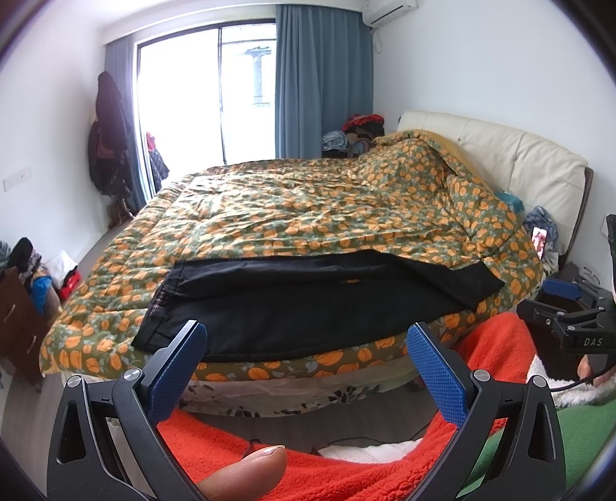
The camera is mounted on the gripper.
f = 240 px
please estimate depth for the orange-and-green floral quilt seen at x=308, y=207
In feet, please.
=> The distance between the camera and the orange-and-green floral quilt seen at x=308, y=207 comes out to 3.6 ft.
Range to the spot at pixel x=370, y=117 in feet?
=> Looking through the camera, the spot at pixel x=370, y=117 is about 7.8 ft away.
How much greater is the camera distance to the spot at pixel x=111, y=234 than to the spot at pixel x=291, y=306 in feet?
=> How much farther the spot at pixel x=111, y=234 is than the spot at pixel x=291, y=306 from the camera: 4.8 ft.
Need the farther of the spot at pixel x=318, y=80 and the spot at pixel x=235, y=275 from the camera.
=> In this photo, of the spot at pixel x=318, y=80 and the spot at pixel x=235, y=275, the more distant one is the spot at pixel x=318, y=80.
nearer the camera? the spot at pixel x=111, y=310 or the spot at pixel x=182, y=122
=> In this photo, of the spot at pixel x=111, y=310 and the spot at pixel x=182, y=122, the one closer to the camera is the spot at pixel x=111, y=310.
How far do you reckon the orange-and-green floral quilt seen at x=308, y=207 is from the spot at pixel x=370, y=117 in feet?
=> The distance of the orange-and-green floral quilt seen at x=308, y=207 from the spot at pixel x=370, y=117 is about 6.4 ft.
